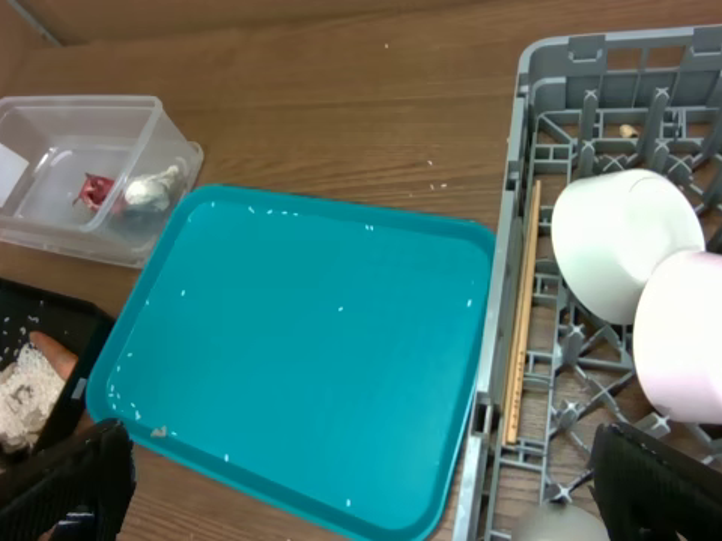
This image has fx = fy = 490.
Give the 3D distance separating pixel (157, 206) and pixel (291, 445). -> 342 mm
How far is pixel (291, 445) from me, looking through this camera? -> 455 mm
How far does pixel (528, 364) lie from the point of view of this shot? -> 416 mm
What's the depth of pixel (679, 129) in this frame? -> 454 mm
